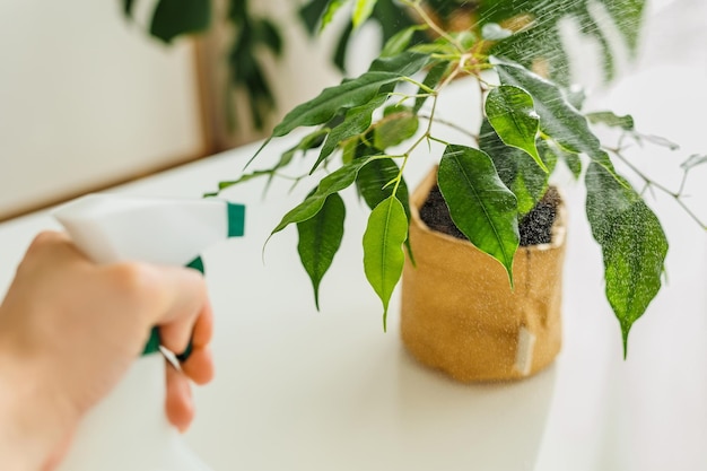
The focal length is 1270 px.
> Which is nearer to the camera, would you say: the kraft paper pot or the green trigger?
It's the green trigger.
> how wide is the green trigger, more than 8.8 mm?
Yes
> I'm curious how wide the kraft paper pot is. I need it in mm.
113 mm
